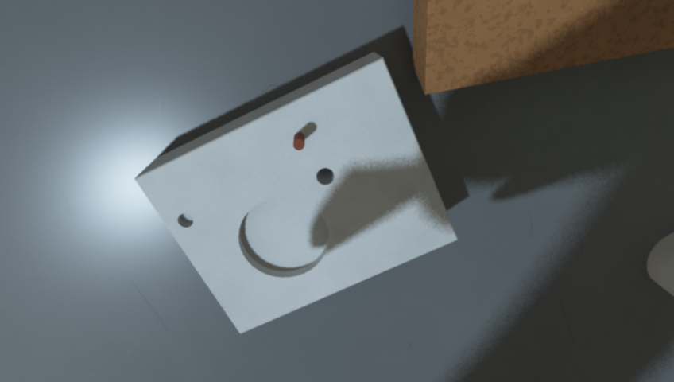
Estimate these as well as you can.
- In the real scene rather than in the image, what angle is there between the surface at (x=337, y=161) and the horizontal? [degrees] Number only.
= 0
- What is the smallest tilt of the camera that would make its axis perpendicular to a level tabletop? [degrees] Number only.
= 21
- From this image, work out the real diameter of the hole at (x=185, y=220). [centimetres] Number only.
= 0.6
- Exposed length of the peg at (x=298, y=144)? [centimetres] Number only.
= 1.0
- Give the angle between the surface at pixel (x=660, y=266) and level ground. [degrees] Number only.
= 89
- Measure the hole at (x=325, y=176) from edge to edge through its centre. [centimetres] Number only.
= 0.7
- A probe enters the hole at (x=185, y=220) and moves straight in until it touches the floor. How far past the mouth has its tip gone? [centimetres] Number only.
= 0.4
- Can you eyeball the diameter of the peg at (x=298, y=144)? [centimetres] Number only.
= 0.4
